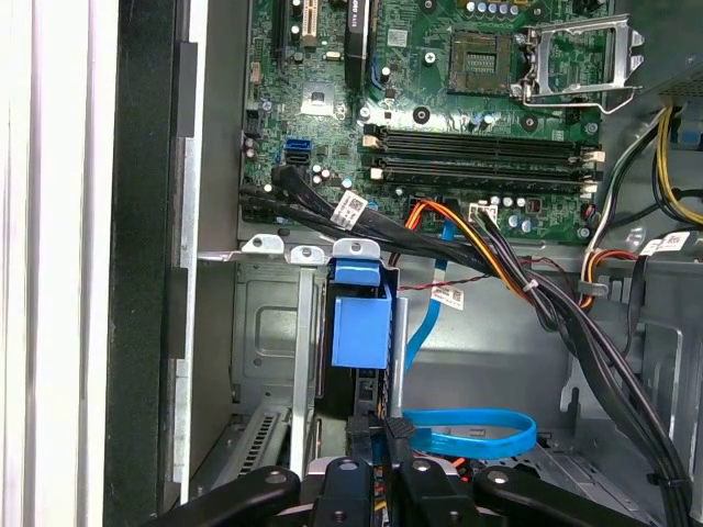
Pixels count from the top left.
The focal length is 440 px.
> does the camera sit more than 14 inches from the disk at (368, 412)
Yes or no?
no
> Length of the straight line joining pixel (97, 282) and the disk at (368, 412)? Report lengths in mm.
250 millimeters
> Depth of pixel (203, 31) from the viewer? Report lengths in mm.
147 millimeters
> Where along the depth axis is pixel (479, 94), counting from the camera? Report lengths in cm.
29.7 centimeters
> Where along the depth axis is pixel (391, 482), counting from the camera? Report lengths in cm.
12.3 centimeters
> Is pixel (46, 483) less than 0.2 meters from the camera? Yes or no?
no
